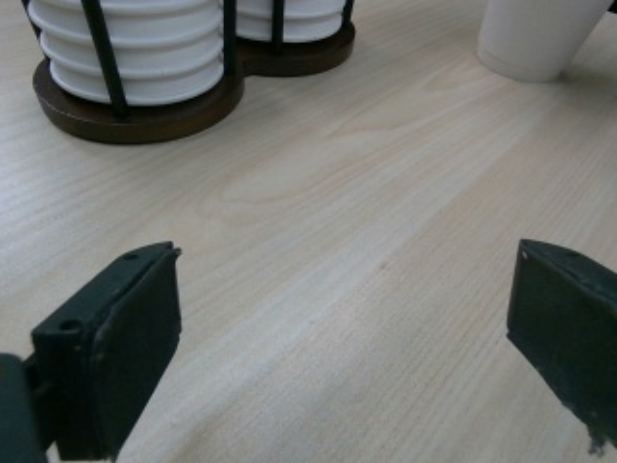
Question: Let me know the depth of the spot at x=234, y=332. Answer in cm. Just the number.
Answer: 14.0

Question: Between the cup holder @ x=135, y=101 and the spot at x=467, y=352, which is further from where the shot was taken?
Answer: cup holder @ x=135, y=101

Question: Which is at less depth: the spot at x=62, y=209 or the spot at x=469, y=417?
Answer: spot at x=469, y=417

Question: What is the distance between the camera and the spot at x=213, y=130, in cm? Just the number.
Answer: 21.3

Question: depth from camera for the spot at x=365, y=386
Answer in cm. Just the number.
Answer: 13.1

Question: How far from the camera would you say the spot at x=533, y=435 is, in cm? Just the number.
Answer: 12.5

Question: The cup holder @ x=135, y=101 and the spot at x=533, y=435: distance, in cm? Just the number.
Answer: 20.2

